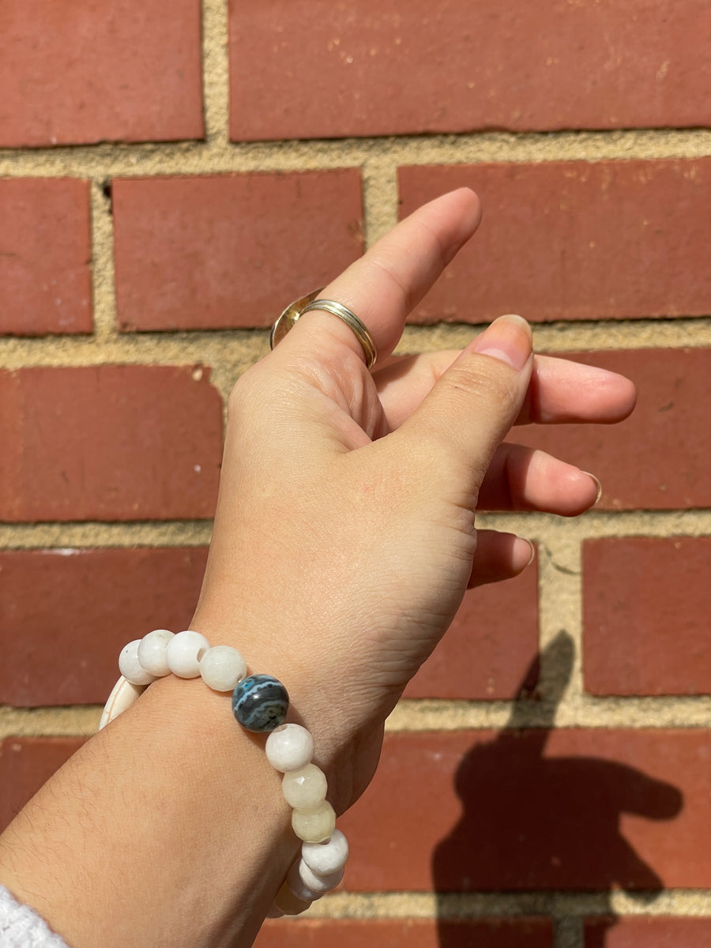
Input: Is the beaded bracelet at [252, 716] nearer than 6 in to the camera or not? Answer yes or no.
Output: no
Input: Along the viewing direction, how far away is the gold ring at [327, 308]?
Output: 9.8 in
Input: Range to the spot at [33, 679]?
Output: 11.1 in
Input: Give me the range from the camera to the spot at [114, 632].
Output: 11.0 in
